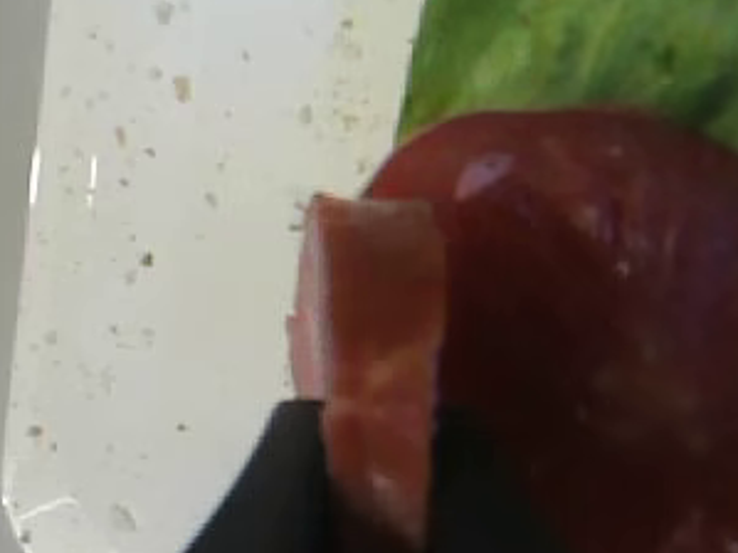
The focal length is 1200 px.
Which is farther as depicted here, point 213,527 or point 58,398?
point 58,398

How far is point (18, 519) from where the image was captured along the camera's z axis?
0.27 m

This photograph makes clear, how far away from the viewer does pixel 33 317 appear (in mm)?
254

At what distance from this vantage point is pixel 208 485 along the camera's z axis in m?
0.24

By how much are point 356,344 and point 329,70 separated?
0.379 ft

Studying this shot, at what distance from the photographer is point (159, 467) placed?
24.3 centimetres

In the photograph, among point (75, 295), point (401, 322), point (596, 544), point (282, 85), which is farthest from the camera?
point (75, 295)

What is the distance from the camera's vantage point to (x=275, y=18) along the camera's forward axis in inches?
8.09

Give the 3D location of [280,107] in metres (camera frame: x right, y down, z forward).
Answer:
(-0.016, -0.030, 0.209)

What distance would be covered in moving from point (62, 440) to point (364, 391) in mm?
178

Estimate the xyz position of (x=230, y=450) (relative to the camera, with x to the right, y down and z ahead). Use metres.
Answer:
(-0.026, 0.032, 0.231)

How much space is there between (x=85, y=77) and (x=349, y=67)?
0.205ft

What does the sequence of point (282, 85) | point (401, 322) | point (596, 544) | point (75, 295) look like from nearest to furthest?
point (401, 322), point (596, 544), point (282, 85), point (75, 295)

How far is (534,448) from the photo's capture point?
4.50 inches

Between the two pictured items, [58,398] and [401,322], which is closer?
[401,322]

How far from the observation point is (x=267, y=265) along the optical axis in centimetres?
21.7

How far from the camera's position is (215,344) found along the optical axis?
0.23 meters

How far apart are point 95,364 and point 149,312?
0.066ft

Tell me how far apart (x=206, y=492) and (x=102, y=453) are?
0.03m

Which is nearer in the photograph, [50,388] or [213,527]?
[213,527]

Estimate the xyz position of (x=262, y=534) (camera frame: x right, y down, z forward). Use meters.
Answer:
(-0.008, 0.019, 0.092)

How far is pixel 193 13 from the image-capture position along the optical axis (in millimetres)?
215
